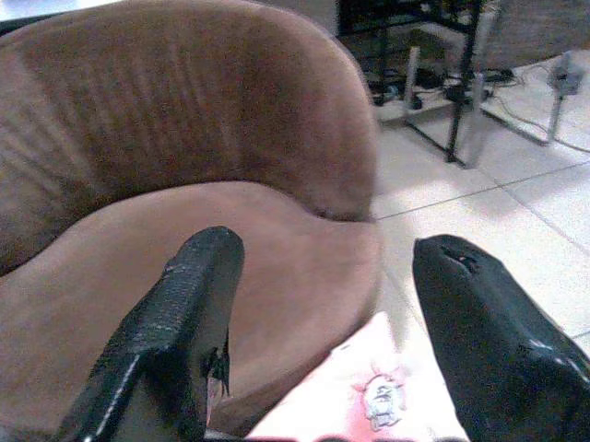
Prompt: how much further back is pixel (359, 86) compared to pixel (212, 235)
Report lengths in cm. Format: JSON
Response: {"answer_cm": 54.3}

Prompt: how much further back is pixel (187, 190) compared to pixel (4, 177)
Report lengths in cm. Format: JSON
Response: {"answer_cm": 16.6}

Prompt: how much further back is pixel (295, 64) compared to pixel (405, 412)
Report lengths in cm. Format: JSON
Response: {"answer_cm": 10.4}

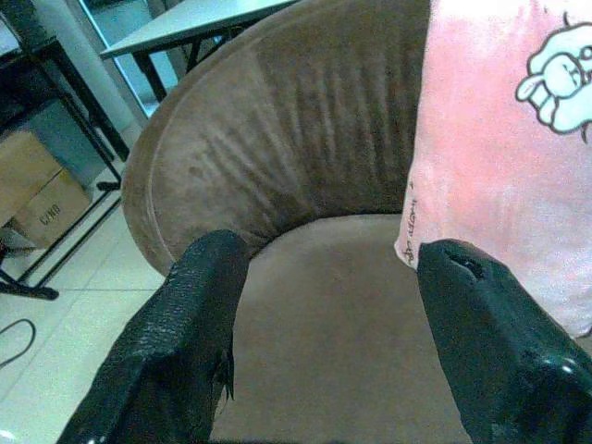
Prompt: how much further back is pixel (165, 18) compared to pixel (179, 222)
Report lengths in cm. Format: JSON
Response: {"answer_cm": 37.4}

